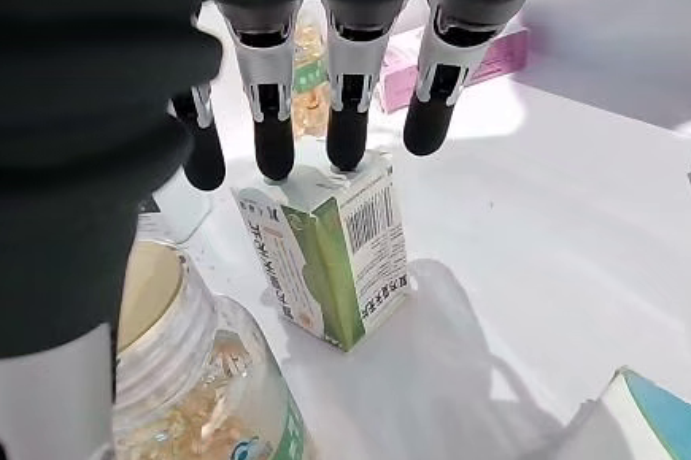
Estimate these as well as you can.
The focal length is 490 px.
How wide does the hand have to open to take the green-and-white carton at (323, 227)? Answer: approx. 0.05 meters
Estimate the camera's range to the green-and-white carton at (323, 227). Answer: approx. 0.16 meters
